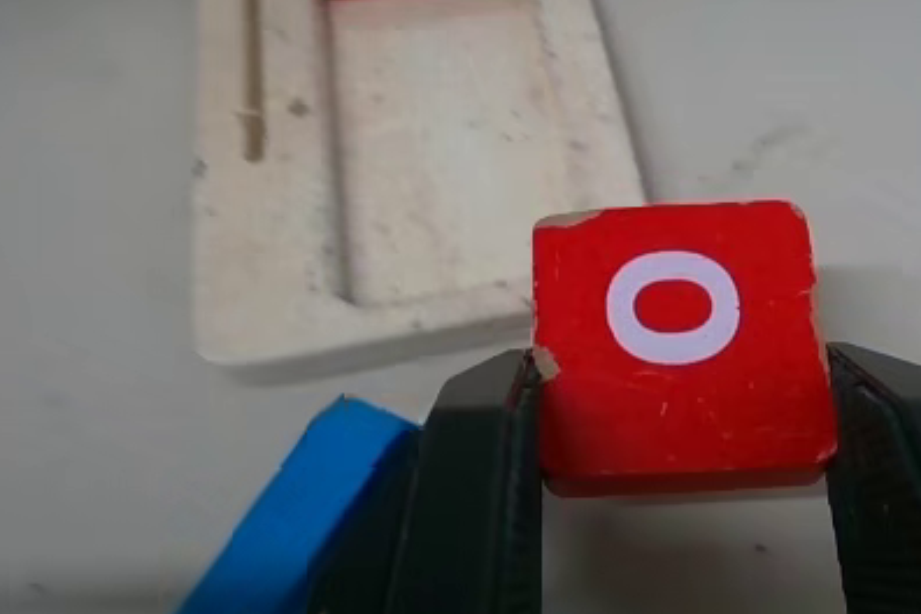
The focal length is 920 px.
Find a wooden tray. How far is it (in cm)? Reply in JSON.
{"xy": [470, 226], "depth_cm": 12.8}
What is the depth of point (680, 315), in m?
0.10
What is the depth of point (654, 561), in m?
0.11
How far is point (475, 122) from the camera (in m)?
0.14
